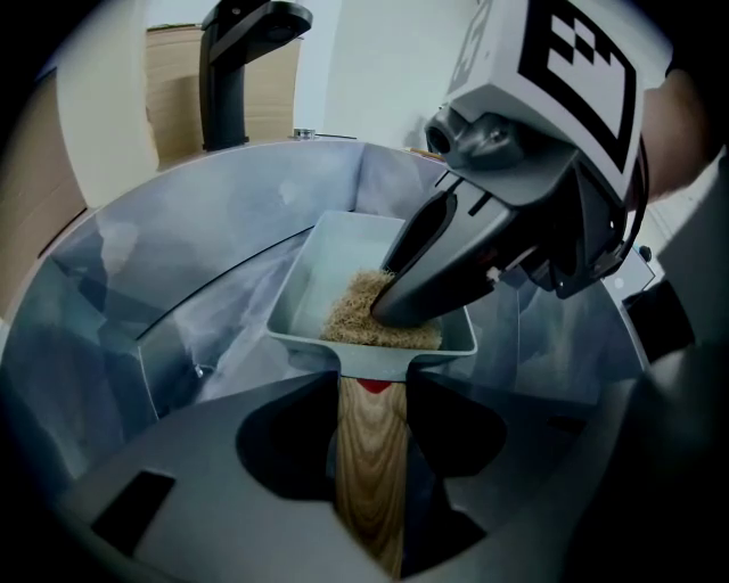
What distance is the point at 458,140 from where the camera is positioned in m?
0.06

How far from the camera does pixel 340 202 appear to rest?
0.29 m

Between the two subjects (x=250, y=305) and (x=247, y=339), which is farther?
(x=250, y=305)

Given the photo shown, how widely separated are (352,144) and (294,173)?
11.5 centimetres

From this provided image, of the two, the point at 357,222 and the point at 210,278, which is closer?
the point at 210,278

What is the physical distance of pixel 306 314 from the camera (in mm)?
159

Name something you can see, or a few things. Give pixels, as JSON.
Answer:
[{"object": "black faucet", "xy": [234, 58]}, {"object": "pale green square pan", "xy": [343, 286]}]

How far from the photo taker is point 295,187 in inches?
7.80

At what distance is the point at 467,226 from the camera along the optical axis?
0.06 meters

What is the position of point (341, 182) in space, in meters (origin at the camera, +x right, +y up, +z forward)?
(-0.046, 0.177, 0.261)

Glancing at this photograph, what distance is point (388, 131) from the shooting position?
761mm

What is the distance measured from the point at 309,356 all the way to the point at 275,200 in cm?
18.7

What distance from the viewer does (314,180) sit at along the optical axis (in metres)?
0.22

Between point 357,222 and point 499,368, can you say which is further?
point 357,222

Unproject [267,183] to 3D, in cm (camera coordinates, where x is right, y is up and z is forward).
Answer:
(-11.6, 12.0, 16.3)

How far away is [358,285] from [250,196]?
0.16 meters

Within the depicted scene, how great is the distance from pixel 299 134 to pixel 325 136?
10.8 centimetres

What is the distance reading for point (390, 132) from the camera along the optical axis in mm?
775
